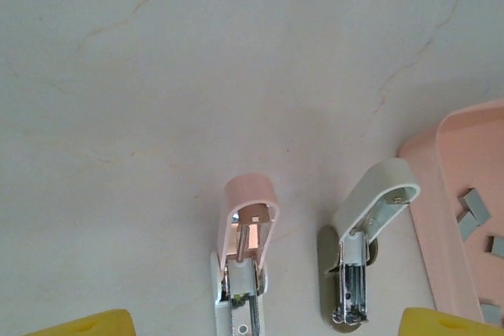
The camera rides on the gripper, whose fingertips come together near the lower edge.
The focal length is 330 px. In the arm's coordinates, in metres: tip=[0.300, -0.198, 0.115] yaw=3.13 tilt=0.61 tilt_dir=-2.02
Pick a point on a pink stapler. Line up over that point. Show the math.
Pink stapler: at (242, 283)
Where the gripper would land: (222, 285)
Offset right in the picture ≈ 0.011 m
Offset up in the picture ≈ 0.001 m
Picture right, in the arm's axes = (cos(yaw), sin(yaw)) = (cos(3.13), sin(3.13)) = (-1.000, 0.012)
Picture up, in the arm's axes = (-sin(yaw), cos(yaw)) = (-0.012, -1.000)
Move = offset right * picture right + offset up * picture up = 0.011 * (-1.000, 0.012) + 0.001 * (-0.012, -1.000) = (-0.011, -0.001) m
Target = tip + move = (0.300, -0.198) + (-0.011, -0.001) = (0.289, -0.199) m
Distance to move = sqrt((-0.011)^2 + (-0.001)^2) = 0.011 m
Lined up before moving (within 0.02 m)? 0.011 < 0.02, so yes
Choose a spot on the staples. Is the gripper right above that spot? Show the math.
Staples: at (503, 248)
Where the gripper would land: (222, 285)
Offset right in the picture ≈ 0.206 m
Offset up in the picture ≈ 0.013 m
Picture right, in the arm's axes = (cos(yaw), sin(yaw)) = (cos(3.13), sin(3.13)) = (-1.000, 0.012)
Picture up, in the arm's axes = (-sin(yaw), cos(yaw)) = (-0.012, -1.000)
Move = offset right * picture right + offset up * picture up = 0.206 * (-1.000, 0.012) + 0.013 * (-0.012, -1.000) = (-0.206, -0.011) m
Target = tip + move = (0.300, -0.198) + (-0.206, -0.011) = (0.094, -0.209) m
Distance to move = sqrt((-0.206)^2 + (-0.011)^2) = 0.206 m
Lined up (within 0.02 m)? 0.206 >= 0.02, so no
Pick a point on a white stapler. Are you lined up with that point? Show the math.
White stapler: at (362, 253)
Where the gripper would land: (222, 285)
Offset right in the picture ≈ 0.081 m
Offset up in the picture ≈ 0.015 m
Picture right, in the arm's axes = (cos(yaw), sin(yaw)) = (cos(3.13), sin(3.13)) = (-1.000, 0.012)
Picture up, in the arm's axes = (-sin(yaw), cos(yaw)) = (-0.012, -1.000)
Move = offset right * picture right + offset up * picture up = 0.081 * (-1.000, 0.012) + 0.015 * (-0.012, -1.000) = (-0.081, -0.014) m
Target = tip + move = (0.300, -0.198) + (-0.081, -0.014) = (0.219, -0.212) m
Distance to move = sqrt((-0.081)^2 + (-0.014)^2) = 0.082 m
Lined up (within 0.02 m)? 0.082 >= 0.02, so no
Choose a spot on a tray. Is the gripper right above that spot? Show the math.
Tray: at (464, 143)
Where the gripper would land: (222, 285)
Offset right in the picture ≈ 0.181 m
Offset up in the picture ≈ 0.091 m
Picture right, in the arm's axes = (cos(yaw), sin(yaw)) = (cos(3.13), sin(3.13)) = (-1.000, 0.012)
Picture up, in the arm's axes = (-sin(yaw), cos(yaw)) = (-0.012, -1.000)
Move = offset right * picture right + offset up * picture up = 0.181 * (-1.000, 0.012) + 0.091 * (-0.012, -1.000) = (-0.182, -0.089) m
Target = tip + move = (0.300, -0.198) + (-0.182, -0.089) = (0.118, -0.287) m
Distance to move = sqrt((-0.182)^2 + (-0.089)^2) = 0.203 m
Lined up (within 0.02 m)? 0.203 >= 0.02, so no
